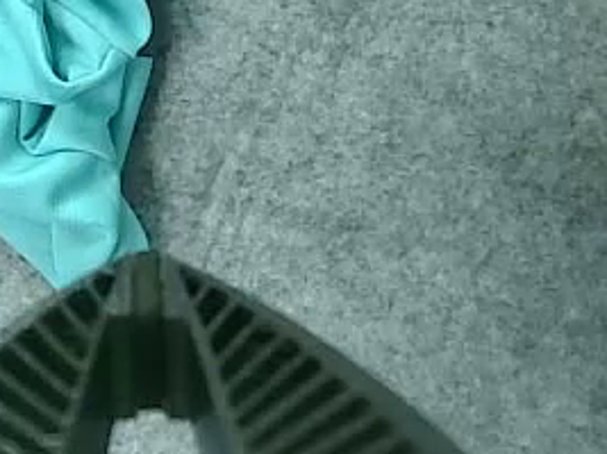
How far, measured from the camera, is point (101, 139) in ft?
0.913

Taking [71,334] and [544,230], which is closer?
[71,334]

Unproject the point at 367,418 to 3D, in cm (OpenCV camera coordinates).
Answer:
(0.6, 1.7, 9.6)

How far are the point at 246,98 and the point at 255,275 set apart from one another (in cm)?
5.3

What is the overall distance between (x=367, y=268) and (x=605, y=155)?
7.7 cm

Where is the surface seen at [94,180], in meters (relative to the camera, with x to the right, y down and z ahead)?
(-0.057, -0.012, 0.278)

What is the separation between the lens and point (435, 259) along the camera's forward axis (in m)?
0.305

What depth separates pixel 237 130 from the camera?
0.305m

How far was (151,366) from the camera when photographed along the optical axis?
0.118 meters

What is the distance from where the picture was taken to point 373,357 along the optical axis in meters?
0.304

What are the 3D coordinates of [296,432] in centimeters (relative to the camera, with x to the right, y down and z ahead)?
(-0.1, 1.8, 9.5)

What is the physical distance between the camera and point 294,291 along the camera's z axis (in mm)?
304

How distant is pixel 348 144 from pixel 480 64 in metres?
0.046

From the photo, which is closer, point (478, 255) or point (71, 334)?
point (71, 334)

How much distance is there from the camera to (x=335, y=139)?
30.6 centimetres

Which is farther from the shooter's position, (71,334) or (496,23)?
(496,23)

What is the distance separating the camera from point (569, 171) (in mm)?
307

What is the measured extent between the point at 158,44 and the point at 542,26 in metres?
0.115

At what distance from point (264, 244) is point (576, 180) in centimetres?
9.3

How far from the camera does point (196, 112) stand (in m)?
0.305

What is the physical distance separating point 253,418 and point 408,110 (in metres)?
0.219
